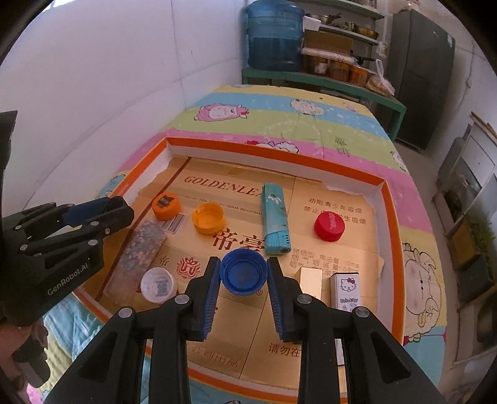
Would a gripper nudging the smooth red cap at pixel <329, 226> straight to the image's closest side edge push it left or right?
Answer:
right
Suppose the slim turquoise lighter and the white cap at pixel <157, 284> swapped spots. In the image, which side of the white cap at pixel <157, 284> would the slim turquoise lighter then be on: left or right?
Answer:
left
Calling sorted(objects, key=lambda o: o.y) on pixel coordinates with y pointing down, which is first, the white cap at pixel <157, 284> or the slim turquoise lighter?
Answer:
the slim turquoise lighter
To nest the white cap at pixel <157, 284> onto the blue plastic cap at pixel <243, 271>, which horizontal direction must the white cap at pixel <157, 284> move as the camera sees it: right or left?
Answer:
right
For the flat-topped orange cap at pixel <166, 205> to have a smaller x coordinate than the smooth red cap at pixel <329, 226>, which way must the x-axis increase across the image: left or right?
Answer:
right
